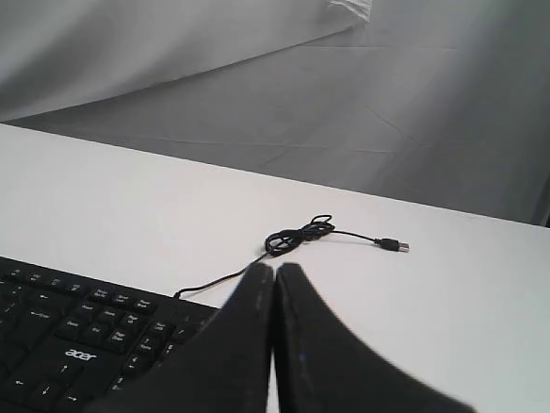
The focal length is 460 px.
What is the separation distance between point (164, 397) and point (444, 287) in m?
0.50

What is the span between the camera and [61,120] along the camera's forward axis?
4.037 ft

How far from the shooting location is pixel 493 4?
3.138ft

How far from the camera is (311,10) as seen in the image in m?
1.01

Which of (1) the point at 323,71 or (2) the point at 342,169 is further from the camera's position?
(2) the point at 342,169

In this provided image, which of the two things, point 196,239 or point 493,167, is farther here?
point 493,167

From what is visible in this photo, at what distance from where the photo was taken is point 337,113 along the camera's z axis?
1117 mm

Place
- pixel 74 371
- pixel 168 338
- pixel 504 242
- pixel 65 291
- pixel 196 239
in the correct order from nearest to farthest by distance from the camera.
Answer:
pixel 74 371
pixel 168 338
pixel 65 291
pixel 196 239
pixel 504 242

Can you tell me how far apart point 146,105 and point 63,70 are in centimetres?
21.2

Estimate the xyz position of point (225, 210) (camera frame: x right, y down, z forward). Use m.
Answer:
(-0.064, 0.005, 0.601)

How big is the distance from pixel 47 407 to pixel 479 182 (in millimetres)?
1064

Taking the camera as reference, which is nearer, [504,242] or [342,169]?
[504,242]

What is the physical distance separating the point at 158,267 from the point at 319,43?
0.75m

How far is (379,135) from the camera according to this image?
3.684 ft

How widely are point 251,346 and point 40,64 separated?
1.26 meters

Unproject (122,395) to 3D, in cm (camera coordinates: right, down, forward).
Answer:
(-1.9, 2.3, 5.8)

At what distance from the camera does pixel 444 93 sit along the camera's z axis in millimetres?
1052

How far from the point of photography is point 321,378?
6.5 cm

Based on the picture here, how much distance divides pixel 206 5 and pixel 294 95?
28.3 cm

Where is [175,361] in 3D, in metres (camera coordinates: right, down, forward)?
(-0.015, 0.023, 0.070)

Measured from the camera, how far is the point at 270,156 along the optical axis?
1201 mm

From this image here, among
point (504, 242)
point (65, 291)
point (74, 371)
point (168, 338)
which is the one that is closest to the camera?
point (74, 371)

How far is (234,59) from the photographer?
42.53 inches
